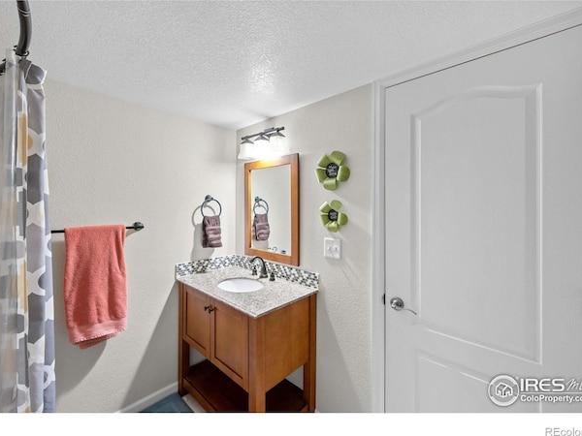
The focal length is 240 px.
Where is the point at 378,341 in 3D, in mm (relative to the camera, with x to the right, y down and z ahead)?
(488, 684, 1333)

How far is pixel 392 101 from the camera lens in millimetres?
1281

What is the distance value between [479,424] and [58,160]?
2.23 m

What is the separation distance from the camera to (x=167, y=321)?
1841 millimetres

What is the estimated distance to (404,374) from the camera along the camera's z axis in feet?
4.11

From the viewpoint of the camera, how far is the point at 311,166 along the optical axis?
1.64 m

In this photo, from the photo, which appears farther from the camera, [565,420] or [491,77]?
[491,77]

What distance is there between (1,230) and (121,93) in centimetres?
111

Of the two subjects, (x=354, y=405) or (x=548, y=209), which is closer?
(x=548, y=209)

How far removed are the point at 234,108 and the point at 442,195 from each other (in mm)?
1419

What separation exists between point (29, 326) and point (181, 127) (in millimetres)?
1487

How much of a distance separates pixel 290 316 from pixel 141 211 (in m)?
1.23

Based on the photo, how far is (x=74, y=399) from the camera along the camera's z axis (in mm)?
1460

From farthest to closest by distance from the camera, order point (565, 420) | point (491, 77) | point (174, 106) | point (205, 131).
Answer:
1. point (205, 131)
2. point (174, 106)
3. point (491, 77)
4. point (565, 420)

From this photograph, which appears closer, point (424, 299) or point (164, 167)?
point (424, 299)

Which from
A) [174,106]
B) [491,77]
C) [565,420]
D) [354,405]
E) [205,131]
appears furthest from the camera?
[205,131]

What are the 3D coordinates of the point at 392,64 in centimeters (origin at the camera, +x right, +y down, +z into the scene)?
(50, -75, 117)

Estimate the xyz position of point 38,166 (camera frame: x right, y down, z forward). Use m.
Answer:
(-0.84, -0.17, 0.83)

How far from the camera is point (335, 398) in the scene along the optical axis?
4.96ft

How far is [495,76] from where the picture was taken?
987 mm

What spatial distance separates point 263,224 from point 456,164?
1373mm

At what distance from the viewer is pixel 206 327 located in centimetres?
162

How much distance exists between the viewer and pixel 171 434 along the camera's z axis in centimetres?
68
